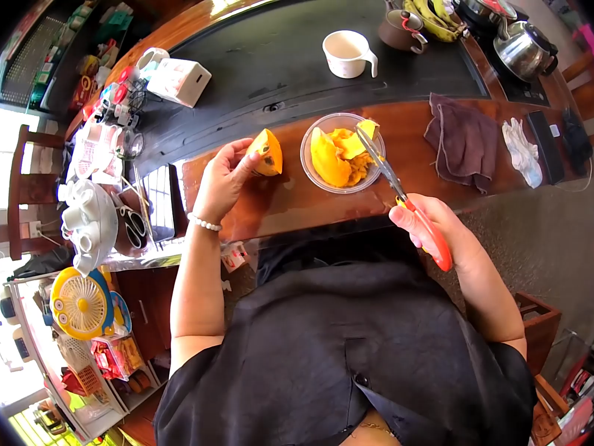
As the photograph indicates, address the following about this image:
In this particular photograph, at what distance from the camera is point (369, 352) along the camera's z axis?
0.580ft

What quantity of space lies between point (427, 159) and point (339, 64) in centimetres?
21.3

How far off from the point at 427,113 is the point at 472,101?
119mm

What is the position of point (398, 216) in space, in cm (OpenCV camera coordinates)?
(11.1, -0.8, 23.3)

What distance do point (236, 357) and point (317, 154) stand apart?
0.278 meters

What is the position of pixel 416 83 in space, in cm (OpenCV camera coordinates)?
(22.5, -26.8, 33.3)

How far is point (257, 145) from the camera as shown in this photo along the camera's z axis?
332mm

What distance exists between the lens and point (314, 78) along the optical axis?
1.232 feet

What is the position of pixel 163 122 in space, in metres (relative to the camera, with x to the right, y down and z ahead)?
(-0.332, -0.250, 0.457)

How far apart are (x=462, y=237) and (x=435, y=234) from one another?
1.64 inches

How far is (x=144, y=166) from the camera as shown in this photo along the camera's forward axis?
0.465m

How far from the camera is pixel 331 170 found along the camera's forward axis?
323 millimetres

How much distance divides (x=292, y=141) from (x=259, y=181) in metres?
0.108

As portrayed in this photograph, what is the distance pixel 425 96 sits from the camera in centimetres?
32.1

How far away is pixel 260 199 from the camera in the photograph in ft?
1.451

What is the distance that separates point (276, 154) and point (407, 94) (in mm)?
264

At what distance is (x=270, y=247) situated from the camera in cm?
54.8

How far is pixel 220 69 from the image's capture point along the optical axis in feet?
1.360
